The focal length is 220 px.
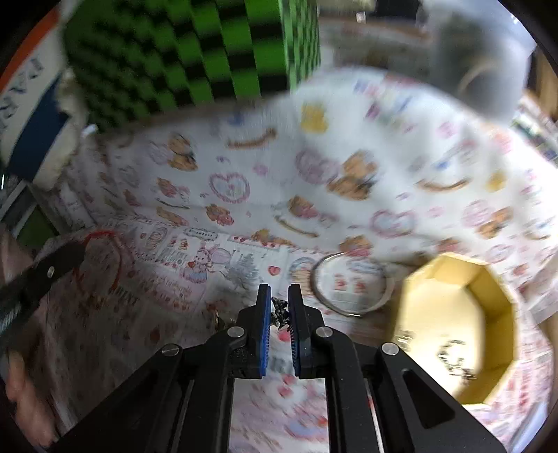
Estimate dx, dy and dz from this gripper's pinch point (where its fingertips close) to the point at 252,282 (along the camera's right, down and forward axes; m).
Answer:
(-0.023, 0.002, 0.042)

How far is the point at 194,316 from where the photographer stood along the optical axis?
0.151m

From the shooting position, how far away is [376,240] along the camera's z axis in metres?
0.179

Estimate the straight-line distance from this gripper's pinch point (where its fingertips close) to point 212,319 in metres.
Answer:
0.063

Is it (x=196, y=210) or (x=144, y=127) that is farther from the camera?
(x=196, y=210)

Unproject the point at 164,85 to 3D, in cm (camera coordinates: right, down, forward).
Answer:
(-7.4, -9.6, 9.8)

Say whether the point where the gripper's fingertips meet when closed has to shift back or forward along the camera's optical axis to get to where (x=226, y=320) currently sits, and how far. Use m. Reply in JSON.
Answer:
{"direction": "forward", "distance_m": 0.021}

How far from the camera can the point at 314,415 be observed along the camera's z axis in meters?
0.099

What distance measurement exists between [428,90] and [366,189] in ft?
0.282

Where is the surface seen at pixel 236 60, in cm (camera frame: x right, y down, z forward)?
(-2.2, -9.0, 8.1)

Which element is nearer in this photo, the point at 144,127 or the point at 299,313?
the point at 299,313

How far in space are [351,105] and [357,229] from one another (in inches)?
4.17

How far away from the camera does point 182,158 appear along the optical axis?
6.72 inches

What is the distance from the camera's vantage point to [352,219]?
171mm

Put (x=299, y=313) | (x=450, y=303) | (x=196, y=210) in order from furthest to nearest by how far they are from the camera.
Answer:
(x=196, y=210), (x=450, y=303), (x=299, y=313)

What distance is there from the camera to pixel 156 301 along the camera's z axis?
158mm

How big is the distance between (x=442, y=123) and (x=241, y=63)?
0.120m

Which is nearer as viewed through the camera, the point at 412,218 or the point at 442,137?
the point at 442,137

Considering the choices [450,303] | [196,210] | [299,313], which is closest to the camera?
[299,313]

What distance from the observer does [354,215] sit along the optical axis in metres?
0.167

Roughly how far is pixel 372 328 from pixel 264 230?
130mm

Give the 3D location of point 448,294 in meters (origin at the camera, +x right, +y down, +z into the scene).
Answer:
(0.148, 0.052, 0.138)

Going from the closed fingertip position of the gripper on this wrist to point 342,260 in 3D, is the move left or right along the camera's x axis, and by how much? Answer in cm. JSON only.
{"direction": "right", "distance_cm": 5.4}

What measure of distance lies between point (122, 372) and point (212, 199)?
18.5 cm

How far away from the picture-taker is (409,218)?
0.150 metres

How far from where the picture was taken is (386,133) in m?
0.108

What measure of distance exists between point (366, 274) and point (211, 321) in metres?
0.129
